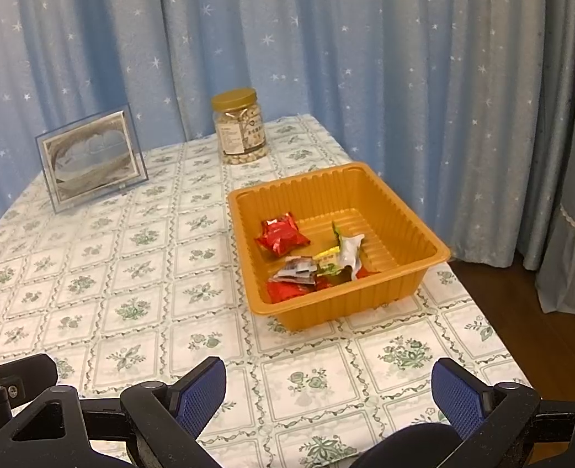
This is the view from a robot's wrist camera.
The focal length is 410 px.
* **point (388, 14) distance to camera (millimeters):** 1009
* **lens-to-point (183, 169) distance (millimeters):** 885
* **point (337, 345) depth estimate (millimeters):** 422
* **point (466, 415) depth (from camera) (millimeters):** 92
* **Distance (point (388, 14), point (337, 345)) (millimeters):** 961
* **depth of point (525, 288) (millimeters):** 1454
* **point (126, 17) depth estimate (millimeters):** 845
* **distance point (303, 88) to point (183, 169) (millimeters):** 396
